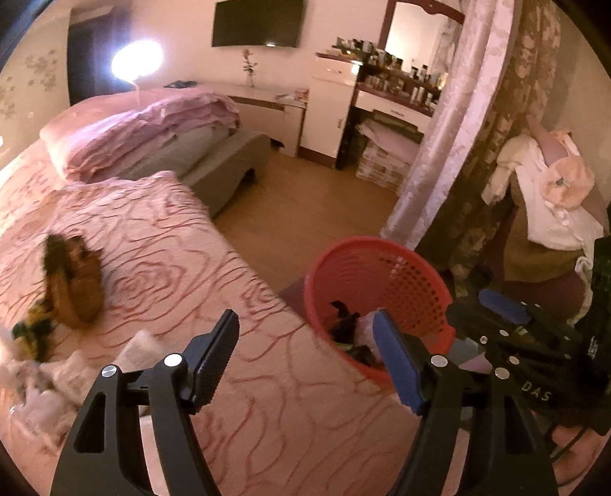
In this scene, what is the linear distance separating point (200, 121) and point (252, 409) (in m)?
1.070

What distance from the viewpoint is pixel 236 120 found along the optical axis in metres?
1.084

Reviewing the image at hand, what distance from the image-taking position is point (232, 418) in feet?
0.408

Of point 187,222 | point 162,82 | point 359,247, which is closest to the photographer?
point 187,222

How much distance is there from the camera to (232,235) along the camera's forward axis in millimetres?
1051

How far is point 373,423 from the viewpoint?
0.134 metres

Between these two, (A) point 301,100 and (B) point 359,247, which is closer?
(B) point 359,247

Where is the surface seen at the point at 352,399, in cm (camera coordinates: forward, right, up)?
(14.6, 3.4, -11.0)

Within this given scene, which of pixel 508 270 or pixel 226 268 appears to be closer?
pixel 226 268

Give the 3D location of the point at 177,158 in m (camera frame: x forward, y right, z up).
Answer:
(0.792, -0.500, 0.355)

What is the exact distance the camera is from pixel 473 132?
18.72 inches

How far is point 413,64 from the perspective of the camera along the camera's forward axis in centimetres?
116.5

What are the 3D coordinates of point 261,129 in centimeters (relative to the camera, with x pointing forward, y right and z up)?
(158.3, -32.4, 87.9)

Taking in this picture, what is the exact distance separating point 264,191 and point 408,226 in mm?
800

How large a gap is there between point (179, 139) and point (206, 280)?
84.9 cm

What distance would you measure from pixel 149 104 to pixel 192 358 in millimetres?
1102

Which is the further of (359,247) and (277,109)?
(277,109)

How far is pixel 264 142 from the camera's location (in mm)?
1207

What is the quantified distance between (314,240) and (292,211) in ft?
0.724

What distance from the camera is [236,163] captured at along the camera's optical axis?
41.87 inches

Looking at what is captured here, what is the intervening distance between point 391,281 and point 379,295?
36 mm

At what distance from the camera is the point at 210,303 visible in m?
0.181

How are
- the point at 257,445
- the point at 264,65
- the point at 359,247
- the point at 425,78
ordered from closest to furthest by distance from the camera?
the point at 257,445 < the point at 359,247 < the point at 425,78 < the point at 264,65
